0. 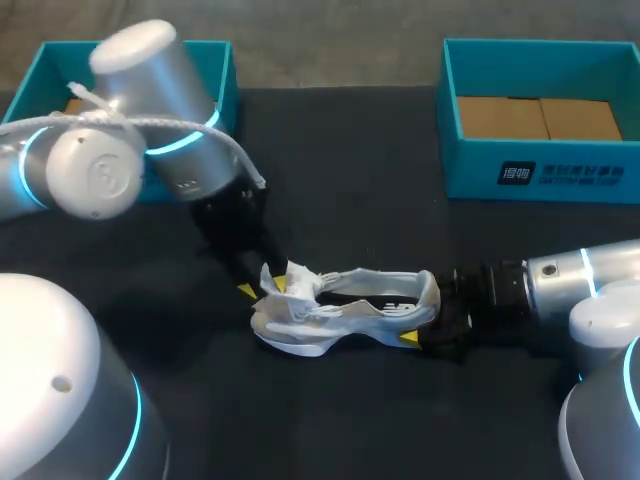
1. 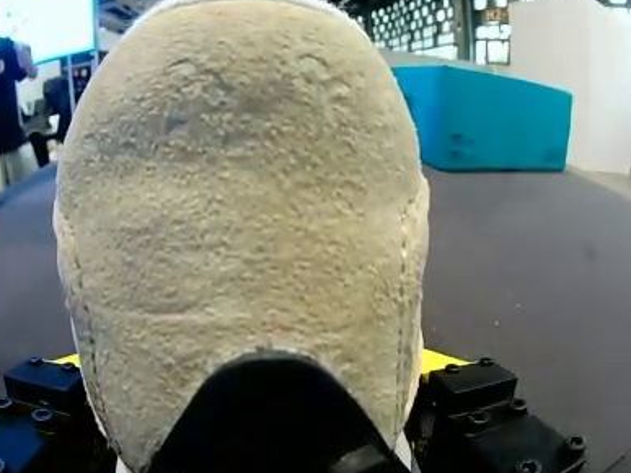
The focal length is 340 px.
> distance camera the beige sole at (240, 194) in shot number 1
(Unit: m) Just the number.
0.05
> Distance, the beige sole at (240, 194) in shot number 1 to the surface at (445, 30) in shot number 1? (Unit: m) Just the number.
7.38
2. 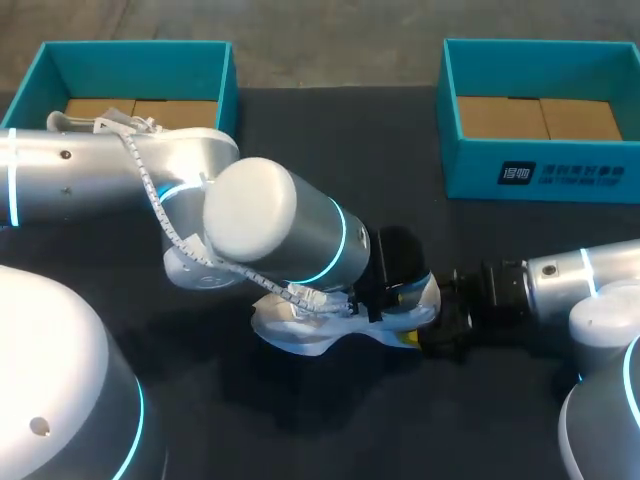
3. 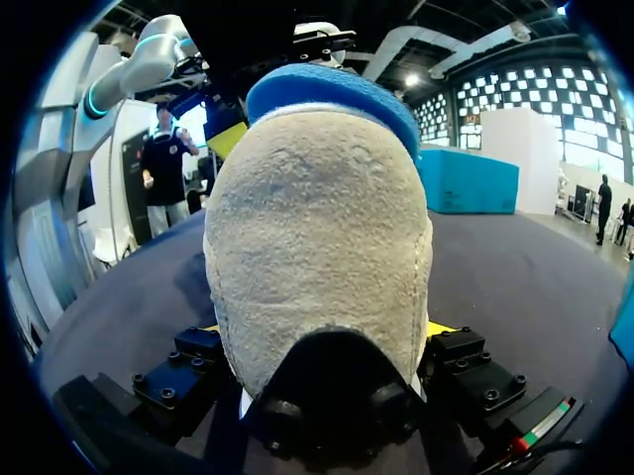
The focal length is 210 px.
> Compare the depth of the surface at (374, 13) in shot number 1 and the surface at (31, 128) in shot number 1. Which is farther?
surface at (374, 13) in shot number 1
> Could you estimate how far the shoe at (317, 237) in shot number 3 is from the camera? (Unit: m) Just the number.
0.05
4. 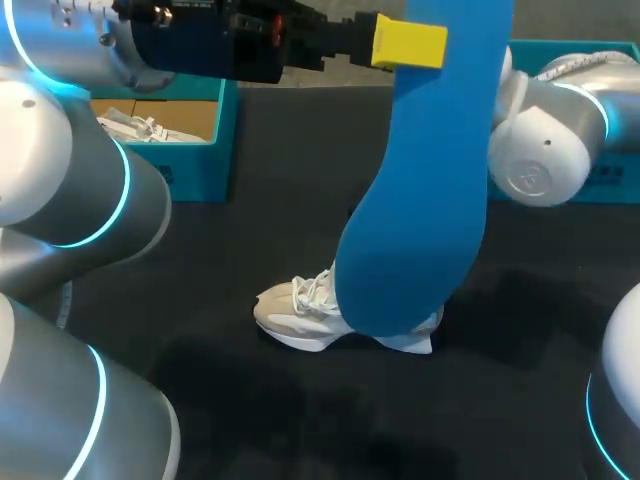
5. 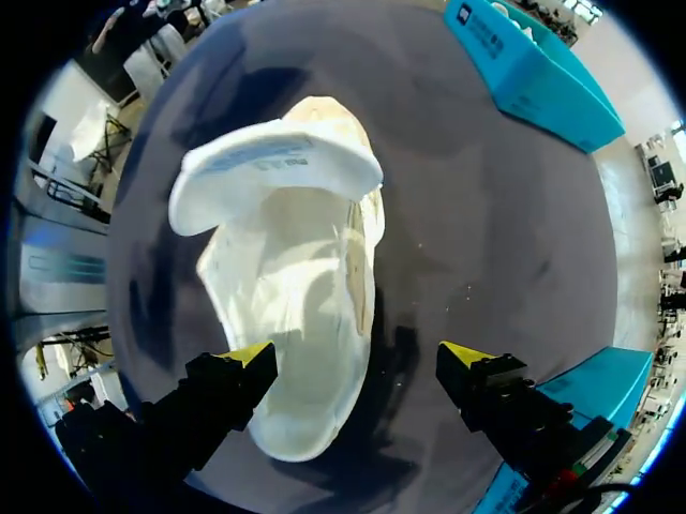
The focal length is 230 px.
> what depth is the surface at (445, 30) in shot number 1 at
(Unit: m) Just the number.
5.60
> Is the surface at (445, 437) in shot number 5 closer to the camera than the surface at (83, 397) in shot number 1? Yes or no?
no
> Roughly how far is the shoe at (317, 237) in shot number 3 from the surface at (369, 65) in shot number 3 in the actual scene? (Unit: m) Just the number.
6.91
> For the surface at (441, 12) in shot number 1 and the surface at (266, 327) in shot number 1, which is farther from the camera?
surface at (441, 12) in shot number 1
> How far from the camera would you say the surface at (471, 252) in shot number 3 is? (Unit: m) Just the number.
0.23
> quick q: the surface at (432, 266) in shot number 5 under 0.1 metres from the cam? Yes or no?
no
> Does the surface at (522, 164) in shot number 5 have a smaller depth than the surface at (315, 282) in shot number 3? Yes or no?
no
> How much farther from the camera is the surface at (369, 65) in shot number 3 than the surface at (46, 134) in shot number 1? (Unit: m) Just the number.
1.81
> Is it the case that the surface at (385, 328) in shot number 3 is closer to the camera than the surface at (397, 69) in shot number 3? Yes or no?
yes
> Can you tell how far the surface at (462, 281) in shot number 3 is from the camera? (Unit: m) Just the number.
0.17
